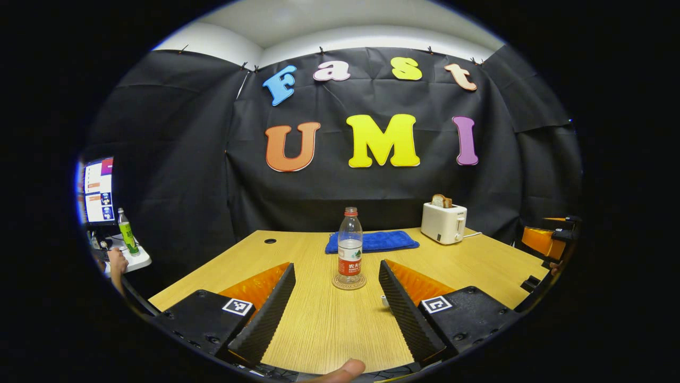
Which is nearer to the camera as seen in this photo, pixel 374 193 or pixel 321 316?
pixel 321 316

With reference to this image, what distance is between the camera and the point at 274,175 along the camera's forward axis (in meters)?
0.777

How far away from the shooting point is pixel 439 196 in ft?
2.042

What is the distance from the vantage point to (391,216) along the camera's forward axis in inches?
29.54

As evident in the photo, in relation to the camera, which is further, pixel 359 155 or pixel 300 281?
pixel 359 155

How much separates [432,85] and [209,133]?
1.236 metres

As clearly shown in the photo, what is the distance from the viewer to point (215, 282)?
291 millimetres

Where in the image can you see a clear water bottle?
(349,242)

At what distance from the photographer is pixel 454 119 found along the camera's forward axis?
62.0 centimetres

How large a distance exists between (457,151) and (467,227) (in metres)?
0.458

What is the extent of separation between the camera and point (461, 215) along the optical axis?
50.3 centimetres

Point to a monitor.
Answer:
[98, 190]

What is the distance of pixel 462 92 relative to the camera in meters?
0.612

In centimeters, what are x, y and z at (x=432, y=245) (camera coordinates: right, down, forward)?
(35.2, 21.6, 54.9)

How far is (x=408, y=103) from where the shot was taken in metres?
0.693

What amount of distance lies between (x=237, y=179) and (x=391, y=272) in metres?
0.917

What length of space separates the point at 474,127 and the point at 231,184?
4.295ft

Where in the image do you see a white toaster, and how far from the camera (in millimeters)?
(444, 223), 529 millimeters

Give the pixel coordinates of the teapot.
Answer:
(383, 301)

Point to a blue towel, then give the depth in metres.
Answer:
[372,241], 0.600 metres

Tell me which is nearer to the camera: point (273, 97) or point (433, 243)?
point (433, 243)

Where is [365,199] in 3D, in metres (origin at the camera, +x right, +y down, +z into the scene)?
(0.117, 0.023, 0.737)

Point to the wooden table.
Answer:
(329, 324)
